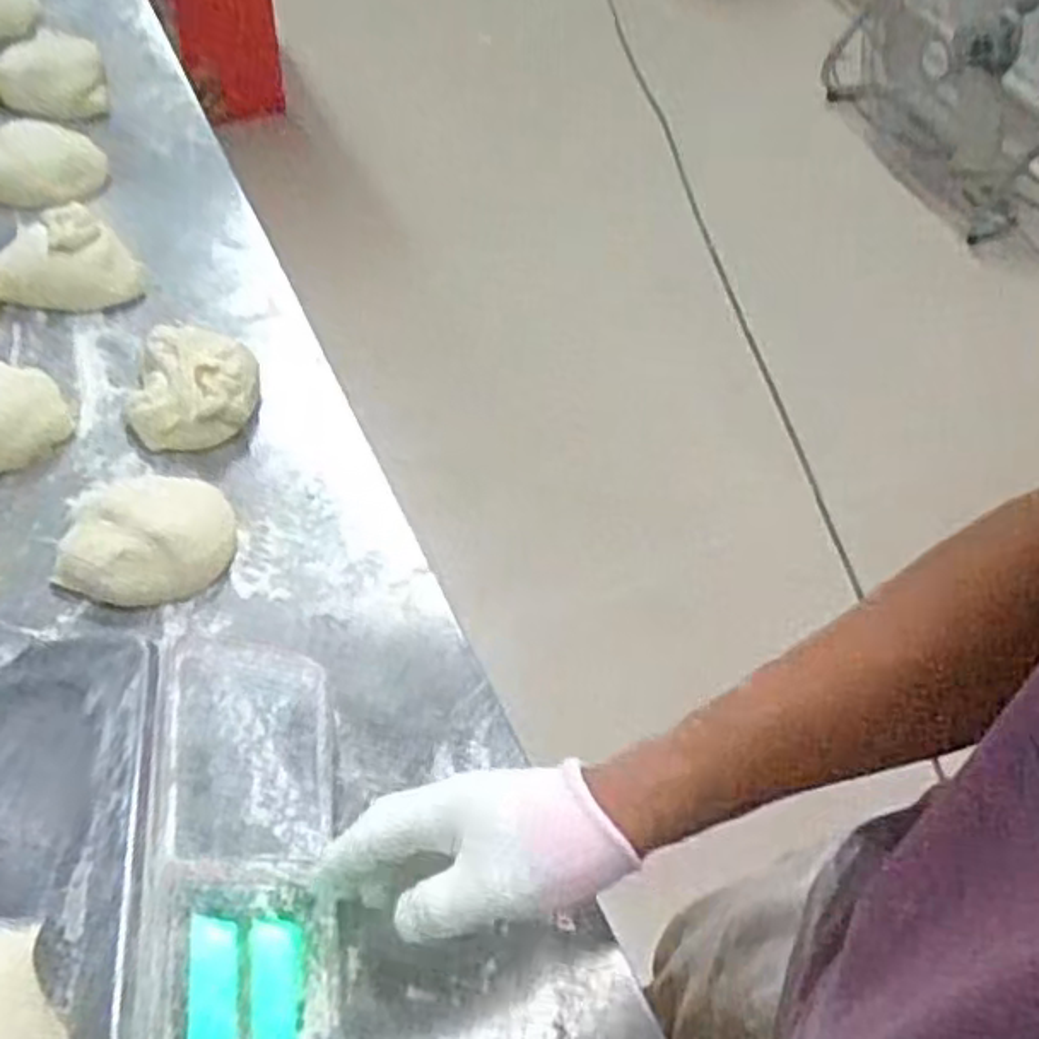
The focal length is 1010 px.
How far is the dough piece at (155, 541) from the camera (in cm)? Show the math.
Edge pixels: (56, 546), (237, 546)
Actual size ≈ 12.6 cm
Size in the image = 237 - 56 = 181 px
Distance from the camera = focal length * actual size / size in the image = 1010 * 12.6 / 181 = 70.3 cm
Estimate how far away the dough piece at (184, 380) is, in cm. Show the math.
Edge pixels: (125, 400), (260, 400)
Actual size ≈ 10.4 cm
Size in the image = 260 - 125 = 135 px
Distance from the camera = focal length * actual size / size in the image = 1010 * 10.4 / 135 = 77.8 cm
